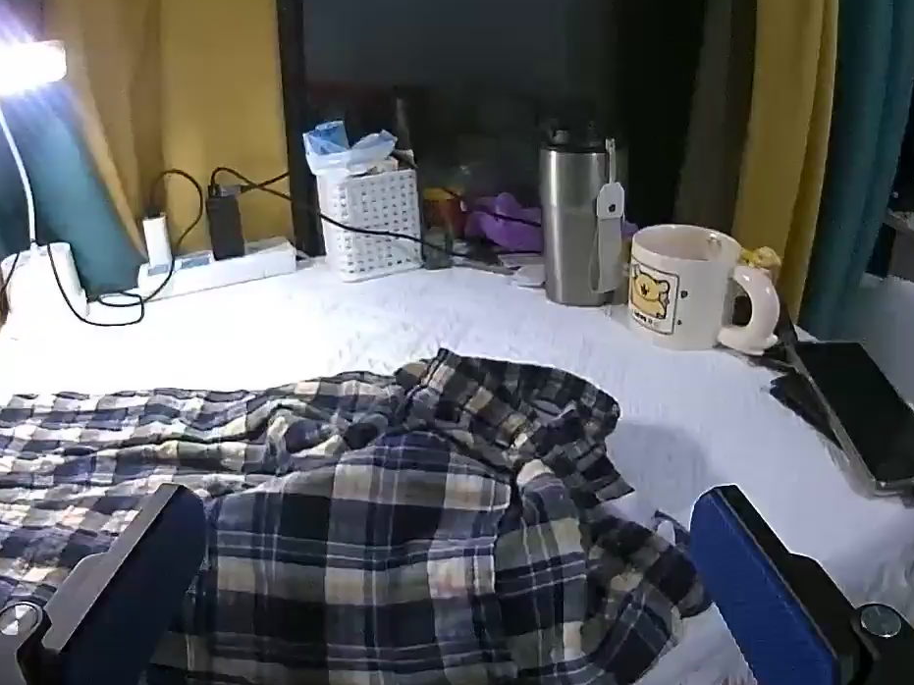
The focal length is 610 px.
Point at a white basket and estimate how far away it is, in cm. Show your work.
Location: (381, 200)
Edge pixels: (366, 175), (377, 276)
Span in pixels = √((377 − 366)² + (276 − 175)²) = 102 px
True span ≈ 11.2 cm
Distance from the camera = focal length × true span ÷ span in pixels = 610 × 11.2 ÷ 102 = 67.0 cm
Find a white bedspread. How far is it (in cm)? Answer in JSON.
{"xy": [702, 422], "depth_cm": 39.6}
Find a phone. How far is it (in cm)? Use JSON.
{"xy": [877, 427], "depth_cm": 33.7}
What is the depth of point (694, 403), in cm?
41.6
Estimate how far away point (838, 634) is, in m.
0.064
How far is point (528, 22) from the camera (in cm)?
74.0
